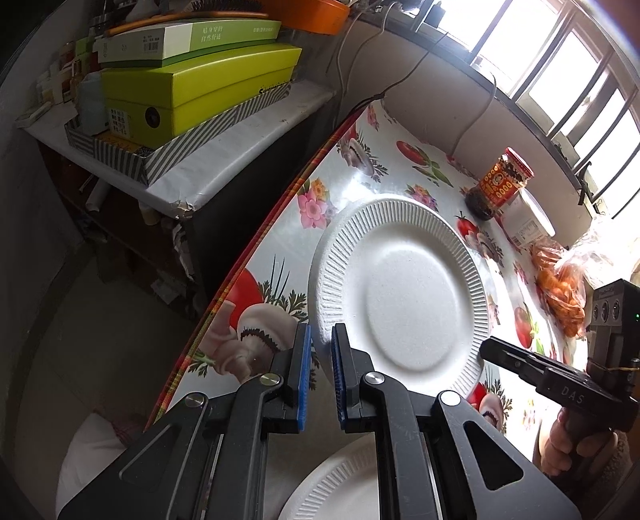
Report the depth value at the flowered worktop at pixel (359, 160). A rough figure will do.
The flowered worktop at pixel (359, 160) lies at roughly 298 mm from the camera.

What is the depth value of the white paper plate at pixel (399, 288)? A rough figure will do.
Measured from the camera, the white paper plate at pixel (399, 288) is 165 mm away.

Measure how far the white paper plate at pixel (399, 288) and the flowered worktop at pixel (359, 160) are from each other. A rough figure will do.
The real-world distance between the white paper plate at pixel (399, 288) and the flowered worktop at pixel (359, 160) is approximately 205 mm.

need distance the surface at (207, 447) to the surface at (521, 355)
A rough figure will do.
The real-world distance between the surface at (207, 447) and the surface at (521, 355) is approximately 211 mm.

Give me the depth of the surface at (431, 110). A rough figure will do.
The scene depth at the surface at (431, 110) is 429 mm.

